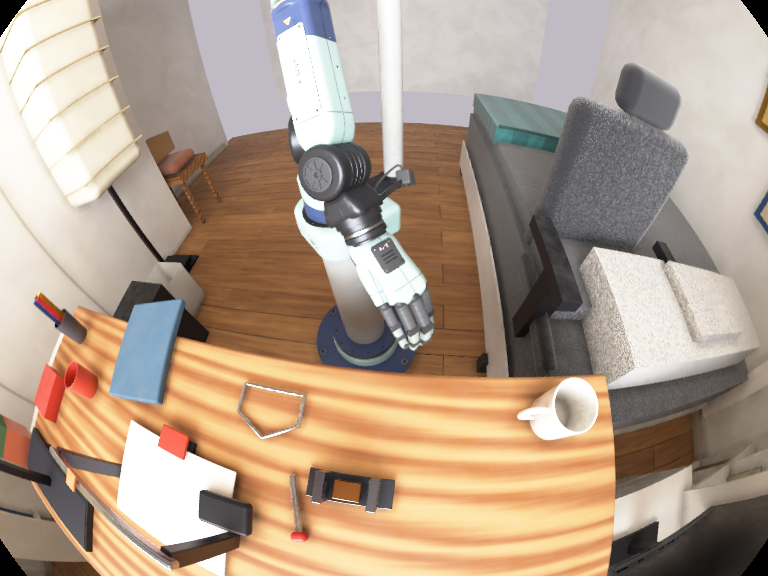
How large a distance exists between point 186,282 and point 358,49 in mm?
4385

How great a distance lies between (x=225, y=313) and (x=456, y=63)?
15.508ft

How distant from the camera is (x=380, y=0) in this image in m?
0.329

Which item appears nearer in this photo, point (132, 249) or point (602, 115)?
point (602, 115)

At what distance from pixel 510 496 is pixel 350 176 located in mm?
521

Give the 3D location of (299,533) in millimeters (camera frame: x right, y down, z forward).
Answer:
(-125, 363, 281)

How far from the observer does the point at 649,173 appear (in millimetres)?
516

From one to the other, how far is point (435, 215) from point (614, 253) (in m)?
1.295

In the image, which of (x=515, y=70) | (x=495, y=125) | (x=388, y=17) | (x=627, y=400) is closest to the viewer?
(x=388, y=17)

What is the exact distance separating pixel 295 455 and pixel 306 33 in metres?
0.594

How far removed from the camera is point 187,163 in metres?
1.638

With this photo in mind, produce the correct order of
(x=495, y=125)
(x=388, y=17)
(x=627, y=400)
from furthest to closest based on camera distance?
1. (x=495, y=125)
2. (x=627, y=400)
3. (x=388, y=17)

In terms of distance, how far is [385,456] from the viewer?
1.235ft

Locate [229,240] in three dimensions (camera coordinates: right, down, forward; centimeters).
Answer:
(-112.5, -34.6, 177.8)

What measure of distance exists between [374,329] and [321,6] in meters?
0.998

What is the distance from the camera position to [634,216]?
654 mm

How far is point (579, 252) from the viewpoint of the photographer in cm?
77.1

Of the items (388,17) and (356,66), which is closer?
(388,17)

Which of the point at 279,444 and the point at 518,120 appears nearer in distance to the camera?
the point at 279,444

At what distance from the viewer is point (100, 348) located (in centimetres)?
47.7

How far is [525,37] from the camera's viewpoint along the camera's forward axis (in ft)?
8.752

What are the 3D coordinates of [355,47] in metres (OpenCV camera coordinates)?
(-0.462, -3.900, 3.273)

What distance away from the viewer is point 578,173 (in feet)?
1.981
